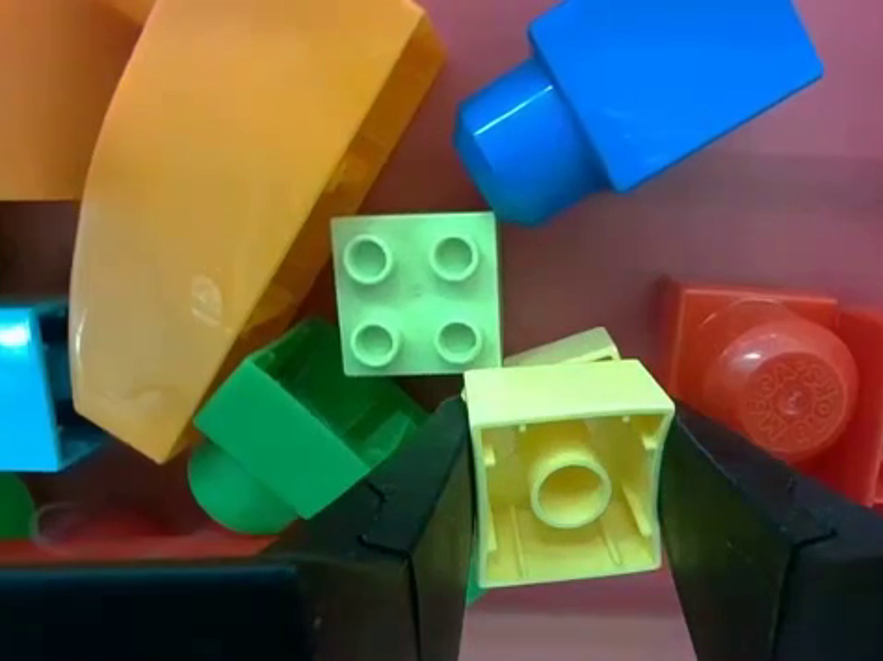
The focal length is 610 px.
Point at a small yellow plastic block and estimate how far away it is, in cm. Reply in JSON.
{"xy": [579, 509], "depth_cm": 9.9}
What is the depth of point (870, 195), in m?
0.13
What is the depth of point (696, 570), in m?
0.08
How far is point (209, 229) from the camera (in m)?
0.10
